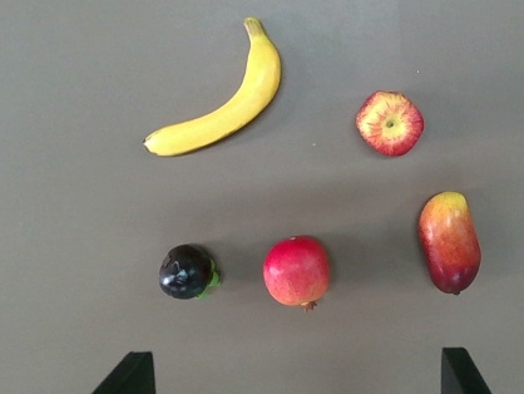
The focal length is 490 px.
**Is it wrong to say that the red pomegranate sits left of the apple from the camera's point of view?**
no

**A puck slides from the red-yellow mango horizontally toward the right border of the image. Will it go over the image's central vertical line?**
no

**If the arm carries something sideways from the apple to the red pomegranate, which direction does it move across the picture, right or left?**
left

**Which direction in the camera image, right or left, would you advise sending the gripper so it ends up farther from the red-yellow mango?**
left

